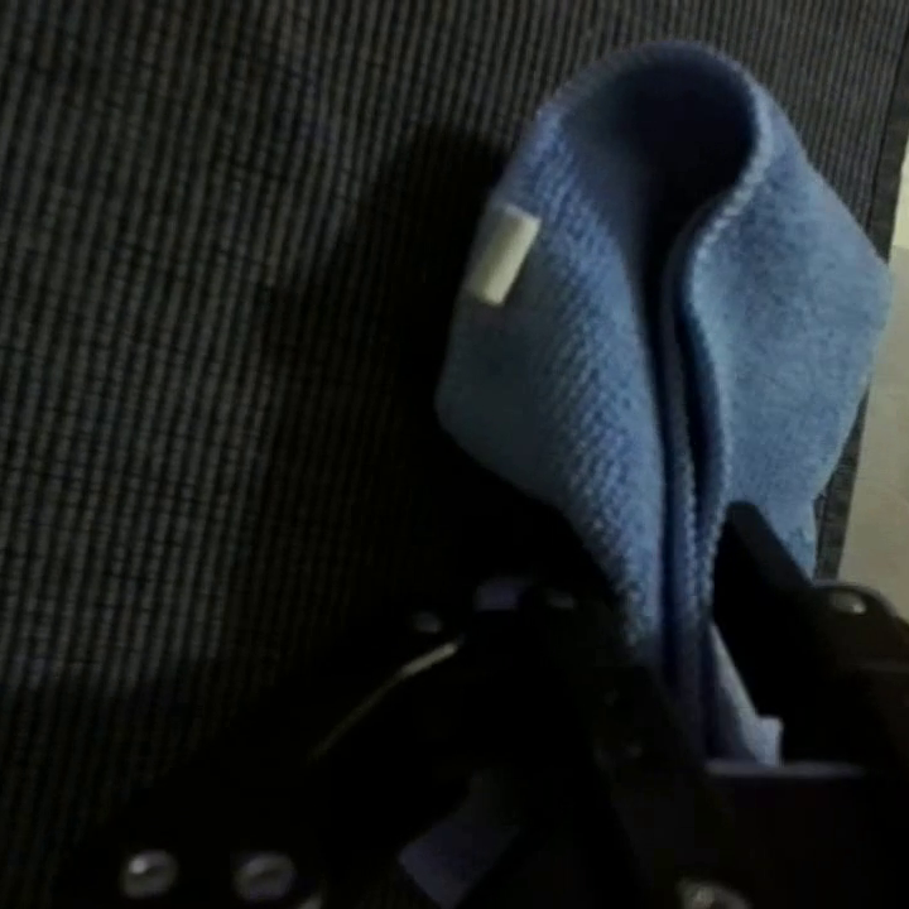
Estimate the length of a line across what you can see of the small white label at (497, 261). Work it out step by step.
Actual span ≈ 1.5 cm
Edges: (479, 300), (522, 211)
Span in pixels = √((522 − 479)² + (300 − 211)²) = 99 px
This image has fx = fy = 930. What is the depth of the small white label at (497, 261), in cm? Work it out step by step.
Distance = focal length × actual span / span in pixels = 930 × 1.5 / 99 = 14.1 cm
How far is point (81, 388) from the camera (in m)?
0.137
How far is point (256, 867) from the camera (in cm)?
8.3
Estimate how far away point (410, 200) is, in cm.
15.9
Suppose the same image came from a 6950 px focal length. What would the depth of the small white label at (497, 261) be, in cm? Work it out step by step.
Distance = focal length × actual span / span in pixels = 6950 × 1.5 / 99 = 105.3 cm
